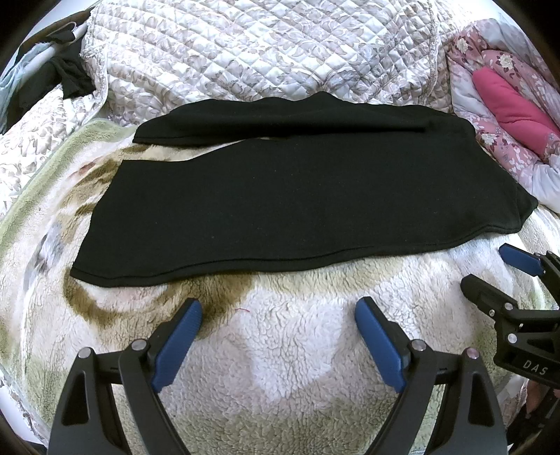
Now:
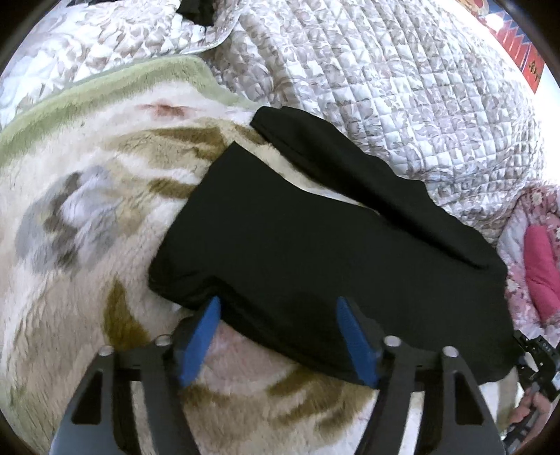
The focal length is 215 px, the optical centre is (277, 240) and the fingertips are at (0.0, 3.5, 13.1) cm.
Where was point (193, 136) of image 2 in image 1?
[96, 173]
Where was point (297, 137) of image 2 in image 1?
[168, 128]
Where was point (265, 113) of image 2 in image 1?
[140, 128]
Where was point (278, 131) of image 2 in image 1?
[152, 134]
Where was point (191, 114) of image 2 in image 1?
[98, 161]
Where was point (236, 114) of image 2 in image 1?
[123, 142]
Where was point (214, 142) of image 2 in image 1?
[111, 168]
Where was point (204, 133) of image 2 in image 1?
[103, 167]
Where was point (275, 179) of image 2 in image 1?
[159, 166]
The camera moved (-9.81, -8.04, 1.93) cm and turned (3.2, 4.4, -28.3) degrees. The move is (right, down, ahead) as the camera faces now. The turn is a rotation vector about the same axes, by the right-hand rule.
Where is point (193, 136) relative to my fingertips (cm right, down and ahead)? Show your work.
In image 1: (96, 173)
Lens distortion: too large to triangulate
Depth by eye ≈ 15.5 cm
Right of the camera ≈ -7.0 cm
Down from the camera ≈ -8.7 cm
From the fingertips = (right, down, depth) − fingertips = (-7.0, -8.7, 15.5) − (0.0, 3.5, 13.1) = (-7.0, -12.2, 2.4) cm
Between the fingers? no
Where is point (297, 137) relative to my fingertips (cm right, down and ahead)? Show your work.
In image 1: (168, 128)
Lens distortion: too large to triangulate
Depth by eye ≈ 21.1 cm
Right of the camera ≈ 2.2 cm
Down from the camera ≈ -11.0 cm
From the fingertips = (right, down, depth) − fingertips = (2.2, -11.0, 21.1) − (0.0, 3.5, 13.1) = (2.2, -14.5, 8.0) cm
Between the fingers? no
